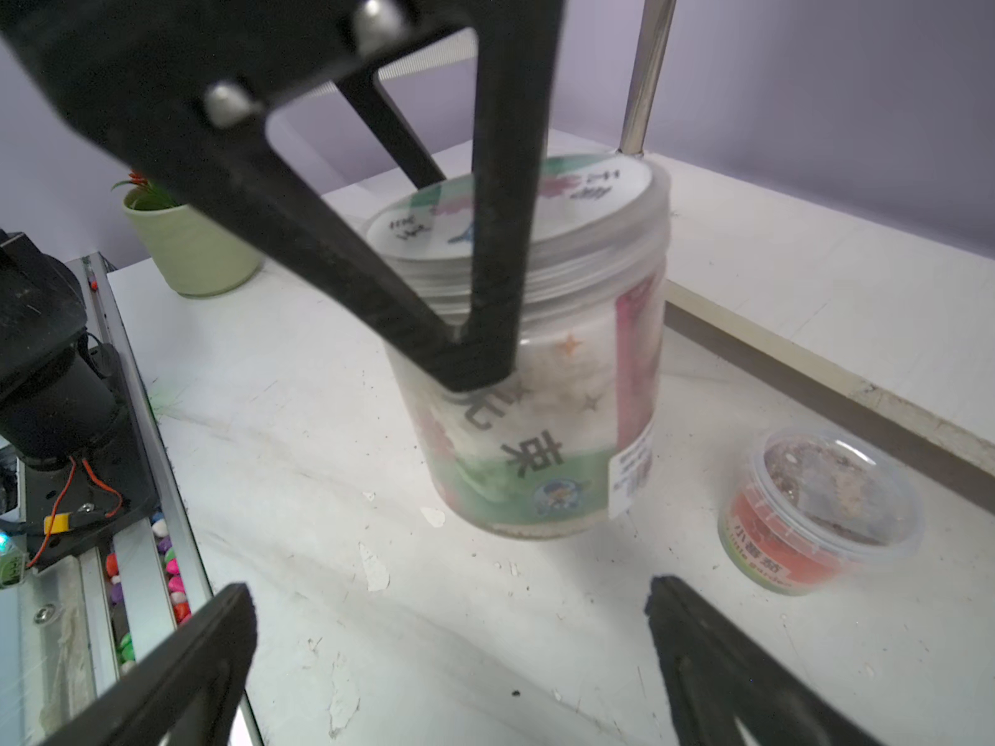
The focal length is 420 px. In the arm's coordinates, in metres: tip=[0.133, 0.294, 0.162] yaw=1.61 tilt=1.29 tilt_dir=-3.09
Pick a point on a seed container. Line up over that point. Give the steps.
Seed container: pixel (543, 413)
Going straight down, the gripper lands at: (470, 729)
Offset right in the picture ~ 0.024 m
Offset up in the picture ~ 0.033 m
Picture right, in the arm's axes = (cos(yaw), sin(yaw)) = (cos(1.61), sin(1.61)) = (-0.039, 0.999)
Picture up, in the arm's axes = (-sin(yaw), cos(yaw)) = (-0.999, -0.039)
Move = offset right * picture right + offset up * picture up = 0.024 * (-0.039, 0.999) + 0.033 * (-0.999, -0.039) = (-0.034, 0.023) m
Goal = tip + move = (0.133, 0.294) + (-0.034, 0.023) = (0.099, 0.317) m
Length of the move = sqrt((-0.034)**2 + 0.023**2) = 0.041 m
Lined up before moving (within 0.02 m)? 0.041 >= 0.02, so no
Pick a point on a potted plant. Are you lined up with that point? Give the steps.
Potted plant: pixel (187, 239)
Going straight down, the gripper lands at: (470, 729)
Offset right in the picture ~ -0.257 m
Offset up in the picture ~ 0.332 m
Picture right, in the arm's axes = (cos(yaw), sin(yaw)) = (cos(1.61), sin(1.61)) = (-0.039, 0.999)
Picture up, in the arm's axes = (-sin(yaw), cos(yaw)) = (-0.999, -0.039)
Move = offset right * picture right + offset up * picture up = -0.257 * (-0.039, 0.999) + 0.332 * (-0.999, -0.039) = (-0.322, -0.270) m
Goal = tip + move = (0.133, 0.294) + (-0.322, -0.270) = (-0.189, 0.024) m
Length of the move = sqrt((-0.322)**2 + (-0.270)**2) = 0.420 m
Lined up (within 0.02 m)? 0.420 >= 0.02, so no
